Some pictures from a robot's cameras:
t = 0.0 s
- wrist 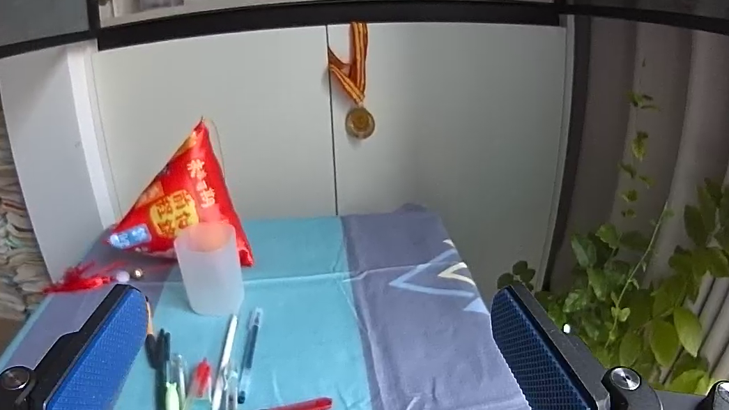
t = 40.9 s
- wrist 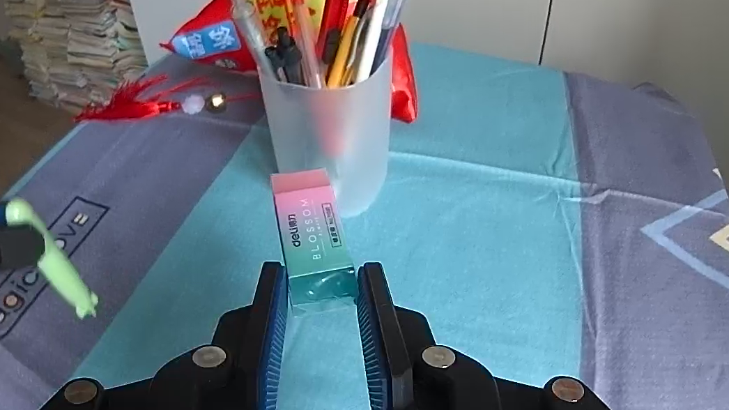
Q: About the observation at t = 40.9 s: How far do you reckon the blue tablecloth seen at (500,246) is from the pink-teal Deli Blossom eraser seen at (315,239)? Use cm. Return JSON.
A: {"estimate_cm": 15.8}
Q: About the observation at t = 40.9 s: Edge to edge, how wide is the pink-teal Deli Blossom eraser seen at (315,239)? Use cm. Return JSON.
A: {"estimate_cm": 1.9}
